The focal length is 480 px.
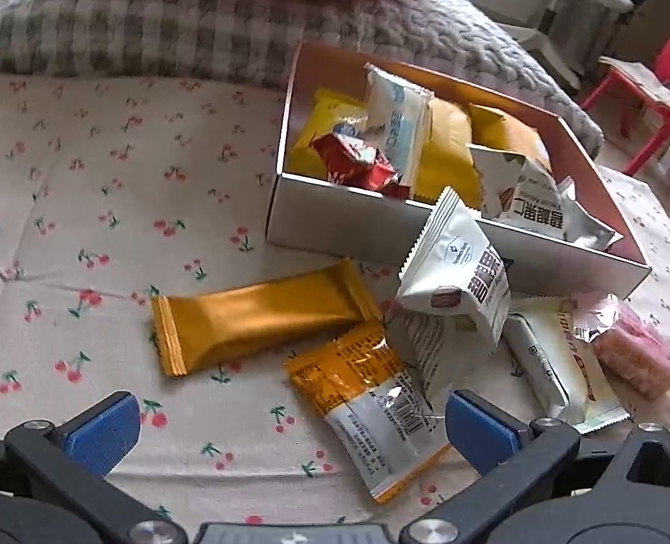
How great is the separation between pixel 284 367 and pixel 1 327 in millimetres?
139

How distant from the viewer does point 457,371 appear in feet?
0.688

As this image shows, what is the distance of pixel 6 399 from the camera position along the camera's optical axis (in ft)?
0.538

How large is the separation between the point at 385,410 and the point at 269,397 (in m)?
0.051

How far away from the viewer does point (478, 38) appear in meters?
0.422

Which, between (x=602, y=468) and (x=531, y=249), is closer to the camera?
(x=602, y=468)

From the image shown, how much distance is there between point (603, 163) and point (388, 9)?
119.3 centimetres

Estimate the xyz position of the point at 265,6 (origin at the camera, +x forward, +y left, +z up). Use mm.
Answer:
(360, 55, 229)

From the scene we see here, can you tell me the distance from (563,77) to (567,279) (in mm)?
1746

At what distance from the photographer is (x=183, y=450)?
0.574ft

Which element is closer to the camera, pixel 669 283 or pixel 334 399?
pixel 334 399

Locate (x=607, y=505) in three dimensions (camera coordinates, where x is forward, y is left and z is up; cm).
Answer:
(6.0, -4.5, -3.7)

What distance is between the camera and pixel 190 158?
0.293 metres

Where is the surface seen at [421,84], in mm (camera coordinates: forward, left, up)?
(381, -76, 160)

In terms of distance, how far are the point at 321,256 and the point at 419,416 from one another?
0.350ft

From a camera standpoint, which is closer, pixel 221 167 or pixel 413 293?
pixel 413 293

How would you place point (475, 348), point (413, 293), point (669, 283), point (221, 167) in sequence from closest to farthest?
point (413, 293), point (475, 348), point (221, 167), point (669, 283)

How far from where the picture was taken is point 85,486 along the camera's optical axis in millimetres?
65

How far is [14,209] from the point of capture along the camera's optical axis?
0.232 m

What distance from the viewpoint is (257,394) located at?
7.87 inches

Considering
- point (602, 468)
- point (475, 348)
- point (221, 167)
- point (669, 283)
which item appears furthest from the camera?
point (669, 283)

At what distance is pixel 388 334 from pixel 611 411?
0.141m

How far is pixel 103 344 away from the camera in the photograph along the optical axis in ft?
0.642
